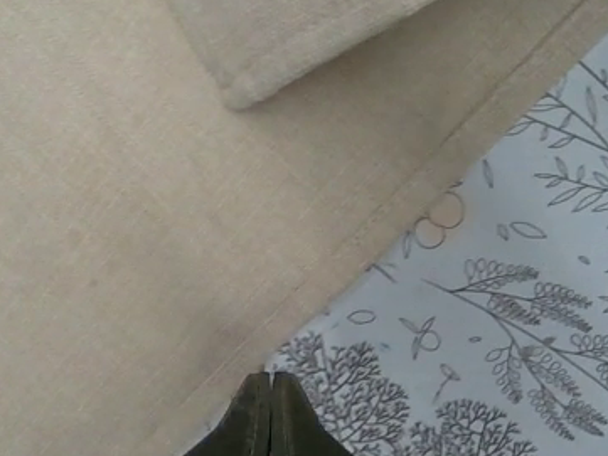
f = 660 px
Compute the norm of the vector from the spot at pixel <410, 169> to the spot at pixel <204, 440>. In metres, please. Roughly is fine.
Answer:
Straight line: 0.10 metres.
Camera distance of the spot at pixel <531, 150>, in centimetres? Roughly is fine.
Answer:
About 17 centimetres.
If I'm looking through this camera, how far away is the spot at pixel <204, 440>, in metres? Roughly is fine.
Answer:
The spot at pixel <204, 440> sits about 0.10 metres away.
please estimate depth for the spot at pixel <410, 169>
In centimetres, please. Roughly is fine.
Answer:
Looks like 18 centimetres.
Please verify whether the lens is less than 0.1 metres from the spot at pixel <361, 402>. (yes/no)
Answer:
No
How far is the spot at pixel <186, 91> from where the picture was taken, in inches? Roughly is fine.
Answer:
Somewhere near 7 inches.
